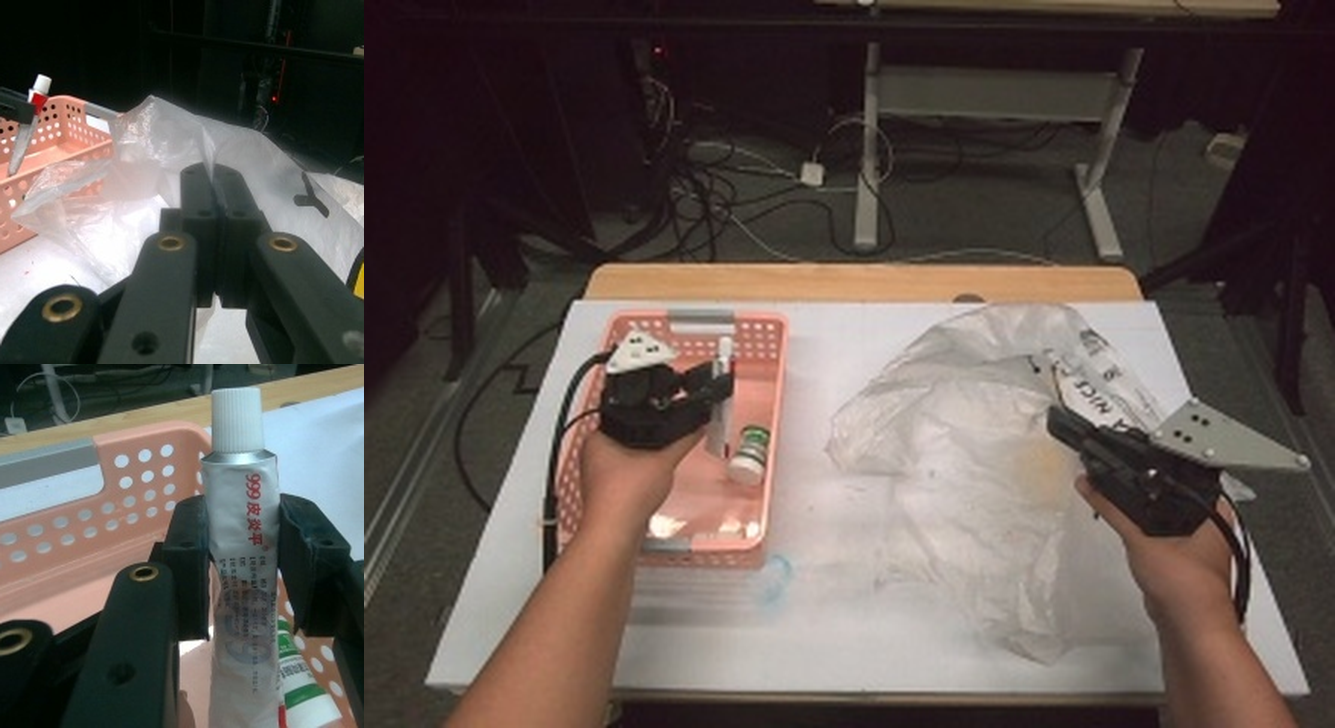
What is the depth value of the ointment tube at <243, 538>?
9.8 centimetres
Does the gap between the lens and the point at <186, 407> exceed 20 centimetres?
yes
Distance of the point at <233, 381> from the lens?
191.3 centimetres
